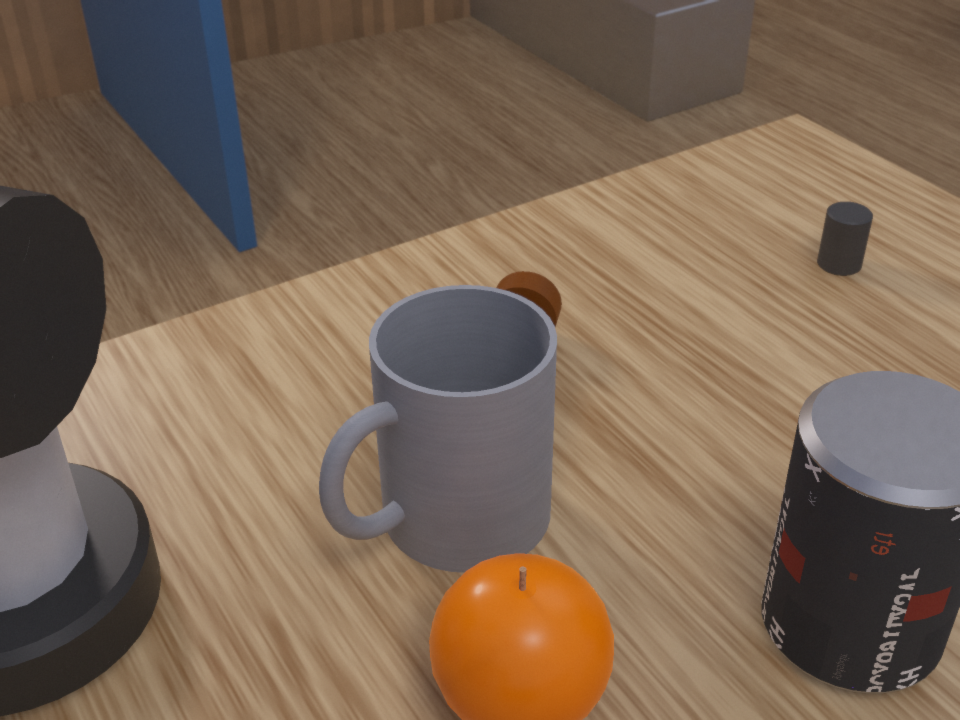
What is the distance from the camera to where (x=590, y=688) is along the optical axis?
1.384 ft

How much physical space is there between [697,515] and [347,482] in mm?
166

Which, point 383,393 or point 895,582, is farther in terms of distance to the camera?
point 383,393

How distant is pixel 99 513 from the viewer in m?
0.500

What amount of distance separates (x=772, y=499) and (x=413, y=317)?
190mm

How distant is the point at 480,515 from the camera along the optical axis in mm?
497

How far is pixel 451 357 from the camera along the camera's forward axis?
21.22 inches

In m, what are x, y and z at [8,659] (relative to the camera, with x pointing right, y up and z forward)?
(-0.178, -0.113, 0.442)

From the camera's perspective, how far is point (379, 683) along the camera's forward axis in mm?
471

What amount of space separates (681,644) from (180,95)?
181.5 cm

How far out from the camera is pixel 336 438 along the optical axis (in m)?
0.466

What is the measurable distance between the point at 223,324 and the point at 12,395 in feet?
0.908

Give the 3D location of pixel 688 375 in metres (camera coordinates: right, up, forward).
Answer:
(0.111, -0.008, 0.627)

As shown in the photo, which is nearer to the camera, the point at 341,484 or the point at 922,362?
the point at 341,484

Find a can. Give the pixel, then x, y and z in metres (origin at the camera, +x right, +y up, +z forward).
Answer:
[869,533], at (0.137, -0.061, 0.412)

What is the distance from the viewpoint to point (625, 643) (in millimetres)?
486

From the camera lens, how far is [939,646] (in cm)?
45.6

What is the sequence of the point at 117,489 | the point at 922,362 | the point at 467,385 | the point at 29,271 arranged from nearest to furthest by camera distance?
1. the point at 29,271
2. the point at 117,489
3. the point at 467,385
4. the point at 922,362
